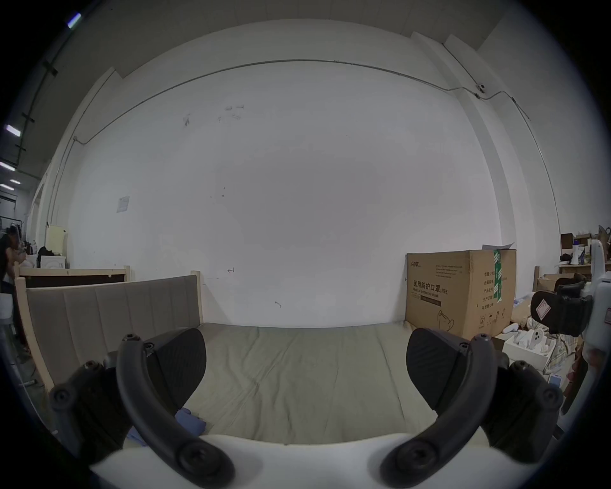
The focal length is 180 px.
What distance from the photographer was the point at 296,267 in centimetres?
119.5

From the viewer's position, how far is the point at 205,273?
1180 millimetres

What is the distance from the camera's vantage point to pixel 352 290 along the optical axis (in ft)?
3.896

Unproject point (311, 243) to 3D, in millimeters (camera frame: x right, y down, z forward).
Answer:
(35, -13, 1209)

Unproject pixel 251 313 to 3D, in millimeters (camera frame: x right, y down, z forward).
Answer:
(-376, 475, 1164)

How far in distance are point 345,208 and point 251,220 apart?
65.8 cm

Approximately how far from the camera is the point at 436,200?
1247 mm

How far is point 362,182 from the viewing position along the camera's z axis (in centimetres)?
124.8

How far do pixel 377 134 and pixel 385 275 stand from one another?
1170 mm

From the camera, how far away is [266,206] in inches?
48.18

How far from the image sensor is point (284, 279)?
3.896 feet

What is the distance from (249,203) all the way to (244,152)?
0.450 meters

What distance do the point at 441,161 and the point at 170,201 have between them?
96.52 inches

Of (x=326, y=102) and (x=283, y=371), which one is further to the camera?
(x=326, y=102)

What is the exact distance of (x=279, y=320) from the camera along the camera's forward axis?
1163 mm

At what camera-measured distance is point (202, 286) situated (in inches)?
46.14

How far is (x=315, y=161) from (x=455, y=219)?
1.322 m

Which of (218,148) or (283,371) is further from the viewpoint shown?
(218,148)

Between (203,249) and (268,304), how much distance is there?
62.1 cm

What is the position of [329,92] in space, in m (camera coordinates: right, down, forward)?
(0.227, -1.459, 1.320)
